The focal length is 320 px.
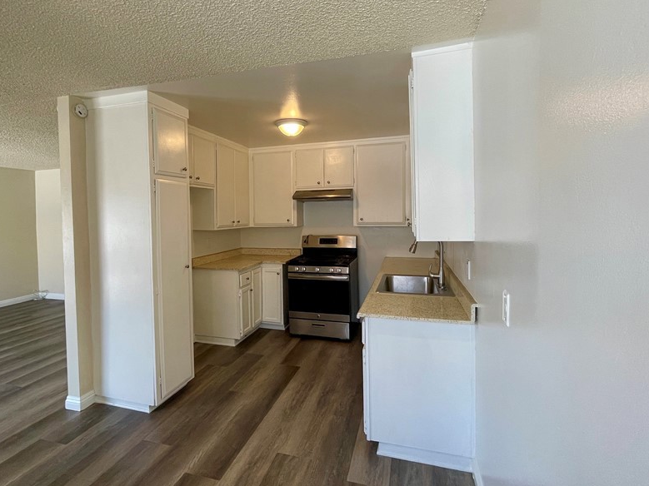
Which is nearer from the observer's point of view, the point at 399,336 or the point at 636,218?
the point at 636,218

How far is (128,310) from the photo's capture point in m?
2.33

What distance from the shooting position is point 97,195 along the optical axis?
7.55 feet

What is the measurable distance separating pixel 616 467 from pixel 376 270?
368cm

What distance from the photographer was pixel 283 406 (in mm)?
2488

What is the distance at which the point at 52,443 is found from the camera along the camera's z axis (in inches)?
79.4

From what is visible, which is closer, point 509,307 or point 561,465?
point 561,465

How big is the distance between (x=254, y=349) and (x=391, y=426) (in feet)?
6.28

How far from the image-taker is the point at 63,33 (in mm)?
1391

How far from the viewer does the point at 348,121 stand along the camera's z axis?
3.09 m

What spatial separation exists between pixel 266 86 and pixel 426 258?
2829 mm

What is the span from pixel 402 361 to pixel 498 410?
59cm

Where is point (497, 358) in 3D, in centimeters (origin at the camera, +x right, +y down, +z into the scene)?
(69, 46, 140)

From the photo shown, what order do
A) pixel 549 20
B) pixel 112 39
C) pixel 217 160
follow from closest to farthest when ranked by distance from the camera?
pixel 549 20
pixel 112 39
pixel 217 160

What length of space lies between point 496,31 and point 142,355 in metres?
2.84

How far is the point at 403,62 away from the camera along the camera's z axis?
191 centimetres

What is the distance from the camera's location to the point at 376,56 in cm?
180

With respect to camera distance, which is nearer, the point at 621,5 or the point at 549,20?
the point at 621,5

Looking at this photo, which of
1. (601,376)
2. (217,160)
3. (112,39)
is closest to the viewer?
(601,376)

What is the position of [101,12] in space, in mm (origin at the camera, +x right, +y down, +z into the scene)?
(-978, -1010, 1253)

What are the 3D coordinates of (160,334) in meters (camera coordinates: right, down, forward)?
(-1.24, 0.67, 2.35)

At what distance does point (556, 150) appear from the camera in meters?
0.80

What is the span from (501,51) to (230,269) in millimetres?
3036
